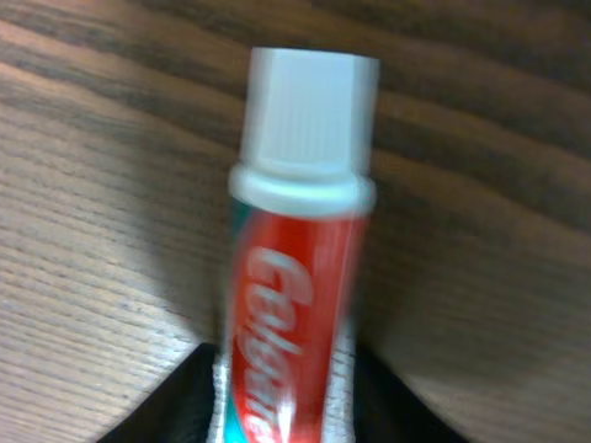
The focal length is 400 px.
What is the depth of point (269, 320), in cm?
8.1
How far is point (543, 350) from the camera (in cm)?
8.8
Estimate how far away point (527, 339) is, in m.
0.087
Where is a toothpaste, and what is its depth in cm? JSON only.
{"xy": [301, 185], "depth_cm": 7.4}
